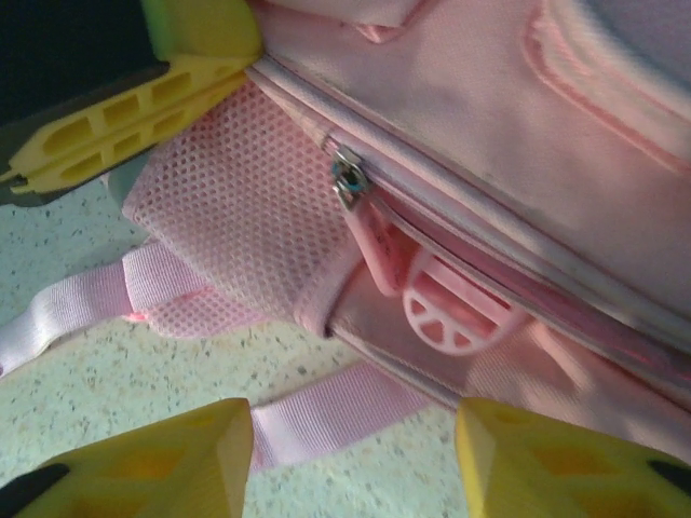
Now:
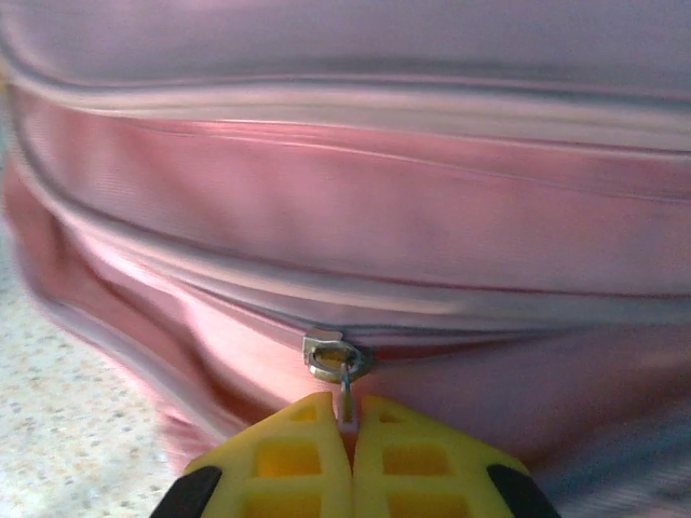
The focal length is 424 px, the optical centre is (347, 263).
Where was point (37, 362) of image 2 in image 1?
[94, 362]
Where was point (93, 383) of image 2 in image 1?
[148, 390]
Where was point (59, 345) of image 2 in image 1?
[117, 348]
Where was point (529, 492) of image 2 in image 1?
on the gripper
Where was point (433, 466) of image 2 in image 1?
on the gripper
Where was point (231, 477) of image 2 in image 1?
on the gripper
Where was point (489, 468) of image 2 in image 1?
on the gripper
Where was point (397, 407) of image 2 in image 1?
on the gripper
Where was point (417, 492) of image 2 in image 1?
on the gripper
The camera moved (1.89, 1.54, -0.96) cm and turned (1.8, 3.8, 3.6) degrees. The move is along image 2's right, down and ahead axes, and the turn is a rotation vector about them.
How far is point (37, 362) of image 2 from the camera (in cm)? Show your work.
Match in image 1: (94, 362)
Lens distortion: small
Corrected for the turn = (94, 362) rotated by (-1.8, -3.8, -3.6) degrees = (59, 398)
Parallax in y = 398 - 362 = 36 px
Pixels from centre = 398 - 263 = 135 px
Depth = (focal length * move down - pixels from centre * move ahead) / parallax = (424 * 1.54 - 135 * (-0.96)) / 36 = (652.96 - (-129.6)) / 36 = 782.56 / 36 = 21.7 cm
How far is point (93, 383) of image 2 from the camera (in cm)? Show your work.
Match in image 1: (148, 390)
Lens distortion: small
Corrected for the turn = (148, 390) rotated by (-1.8, -3.8, -3.6) degrees = (119, 423)
Parallax in y = 423 - 383 = 40 px
Pixels from centre = 423 - 263 = 160 px
Depth = (focal length * move down - pixels from centre * move ahead) / parallax = (424 * 1.54 - 160 * (-0.96)) / 40 = (652.96 - (-153.6)) / 40 = 806.56 / 40 = 20.2 cm
